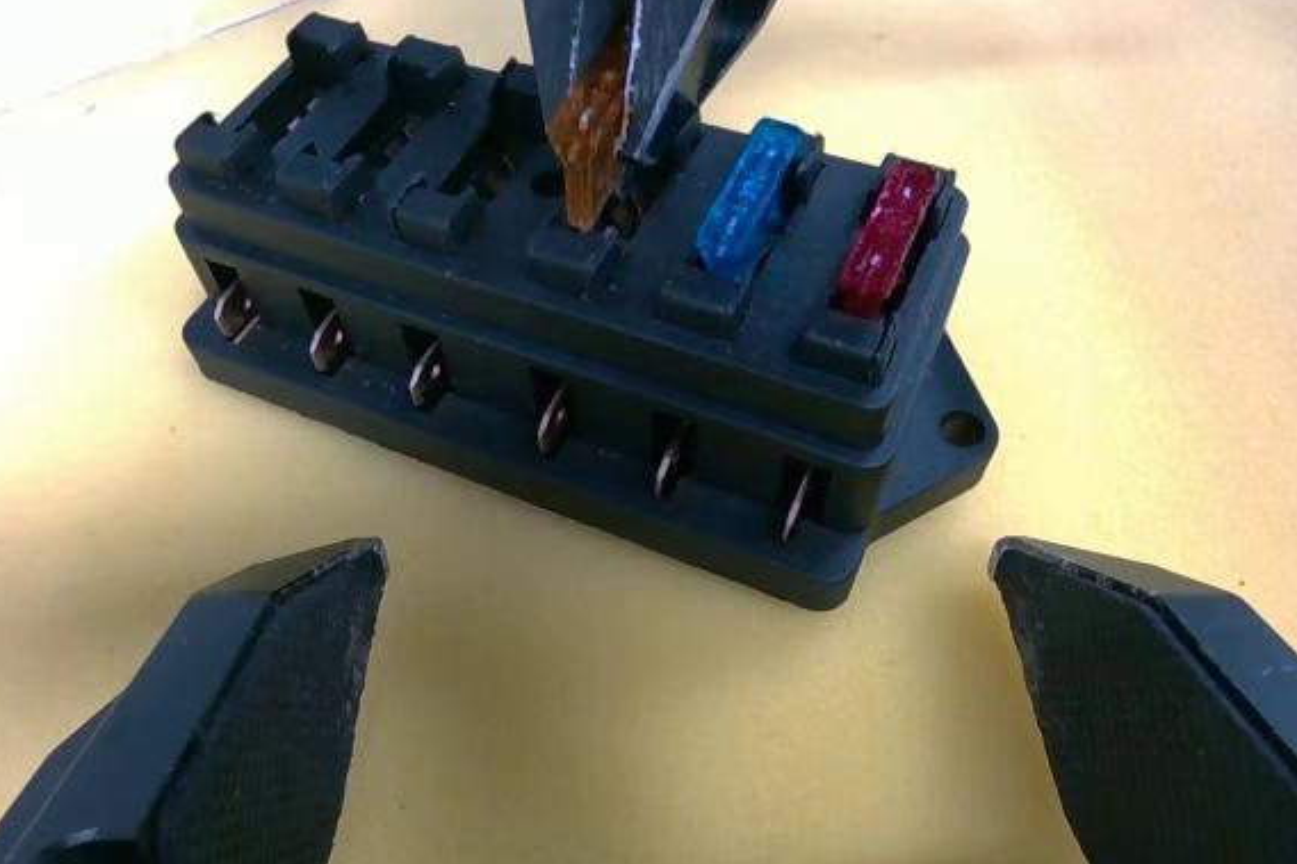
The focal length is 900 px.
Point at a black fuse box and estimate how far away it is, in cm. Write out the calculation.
Location: (406, 292)
Edges: (180, 211), (991, 419)
Size in pixels = √((991 - 180)² + (419 - 211)²) = 837 px
Physical size ≈ 11.0 cm
Distance from the camera = focal length · physical size / size in pixels = 900 · 11.0 / 837 = 11.8 cm
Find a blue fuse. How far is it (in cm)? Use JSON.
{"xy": [746, 215], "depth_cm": 9.7}
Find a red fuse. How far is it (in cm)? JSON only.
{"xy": [871, 270], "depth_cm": 9.6}
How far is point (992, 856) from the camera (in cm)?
9.4
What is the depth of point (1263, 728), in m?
0.06
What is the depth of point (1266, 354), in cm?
12.9
